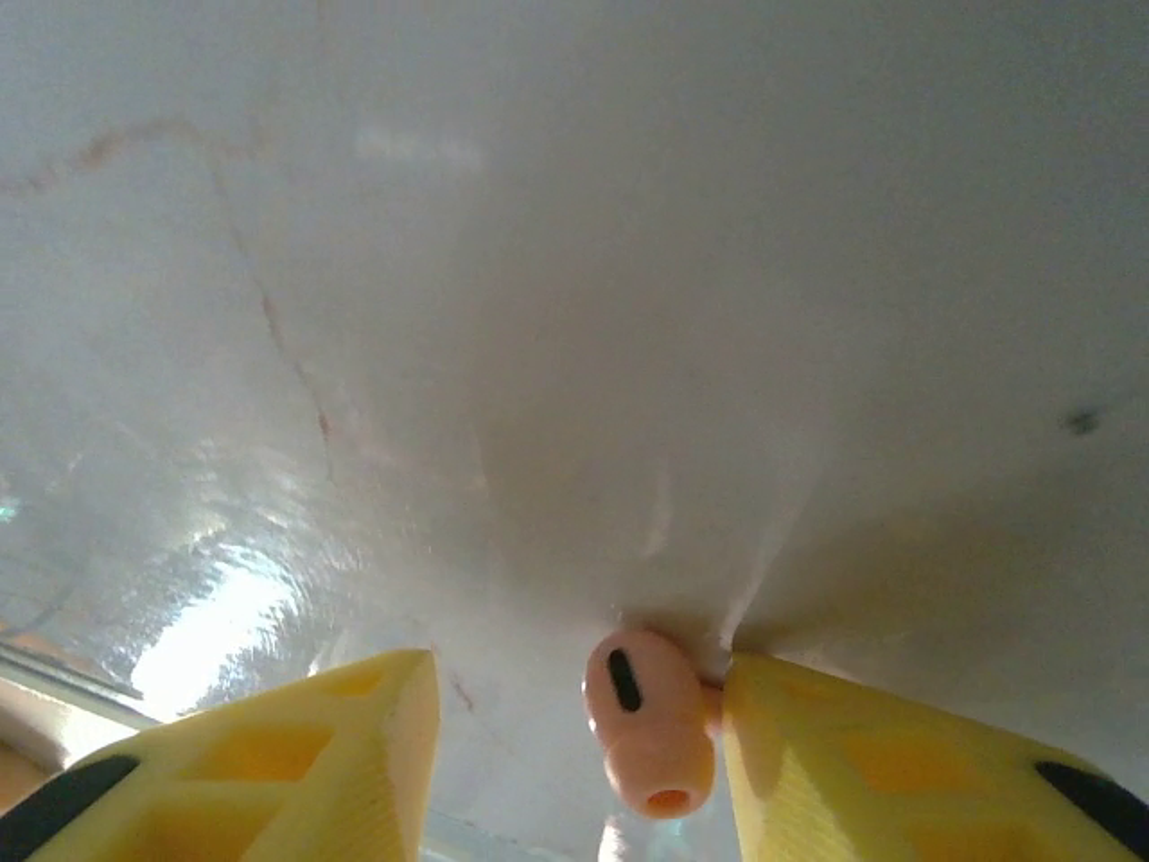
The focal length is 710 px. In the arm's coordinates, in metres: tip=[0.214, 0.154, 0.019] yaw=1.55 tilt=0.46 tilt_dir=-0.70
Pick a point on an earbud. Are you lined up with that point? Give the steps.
Earbud: pixel (645, 719)
Spot straight below the gripper: (583, 676)
Gap right in the picture ~ 0.010 m
Gap up in the picture ~ 0.009 m (measured in the arm's xy plane; from this camera angle, the point appears below the landing spot)
Picture right, in the arm's axes = (cos(yaw), sin(yaw)) = (cos(1.55), sin(1.55)) = (0.021, 1.000)
Picture up, in the arm's axes = (-sin(yaw), cos(yaw)) = (-1.000, 0.021)
Move = gap right * picture right + gap up * picture up = 0.010 * (0.021, 1.000) + 0.009 * (-1.000, 0.021) = (-0.009, 0.010) m
Goal = tip + move = (0.214, 0.154) + (-0.009, 0.010) = (0.205, 0.164) m
Distance to move = sqrt((-0.009)**2 + 0.010**2) = 0.013 m
Lined up (within 0.02 m)? 0.013 < 0.02, so yes
